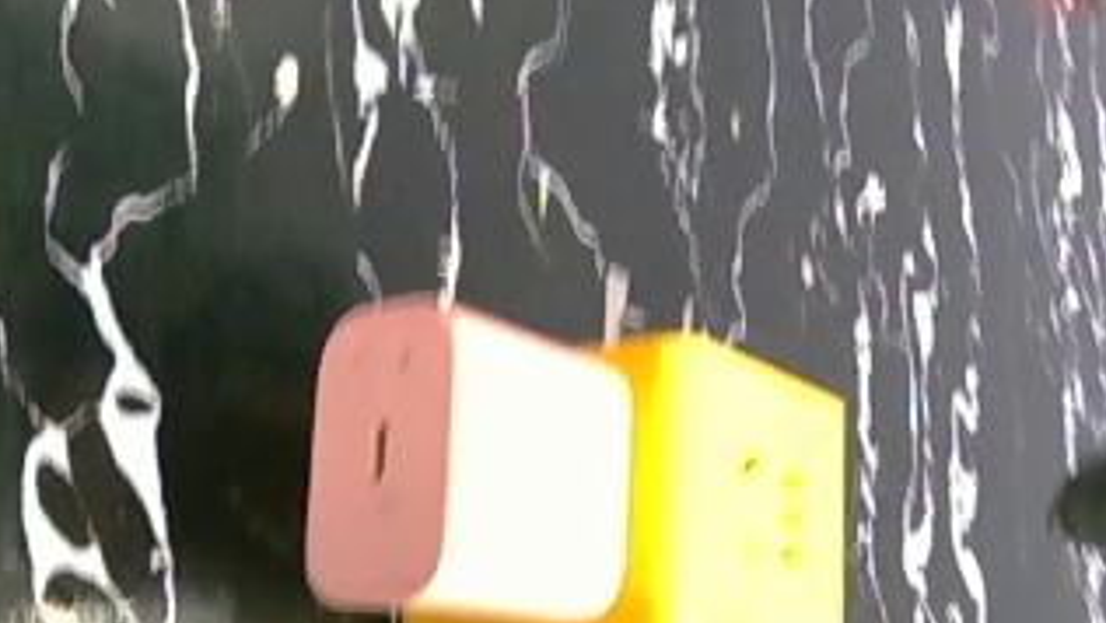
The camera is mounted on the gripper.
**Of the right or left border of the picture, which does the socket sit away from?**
left

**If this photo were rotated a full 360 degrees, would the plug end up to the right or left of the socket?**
left

